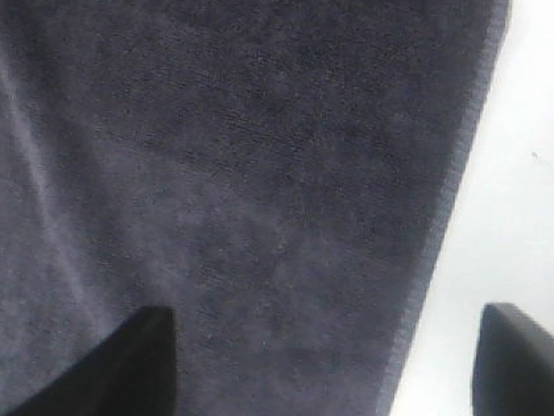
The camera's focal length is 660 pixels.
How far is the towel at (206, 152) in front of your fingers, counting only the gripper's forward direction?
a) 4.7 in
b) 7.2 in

a

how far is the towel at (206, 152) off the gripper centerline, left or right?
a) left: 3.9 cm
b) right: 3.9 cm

a

